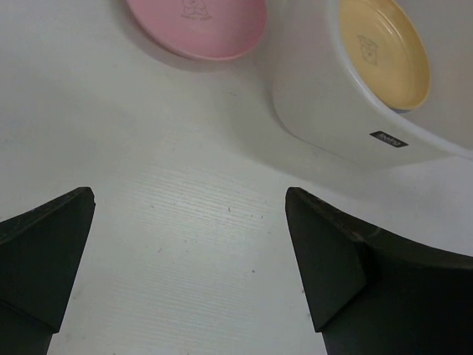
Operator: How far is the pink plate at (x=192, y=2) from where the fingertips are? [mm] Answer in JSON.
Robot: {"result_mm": 357}
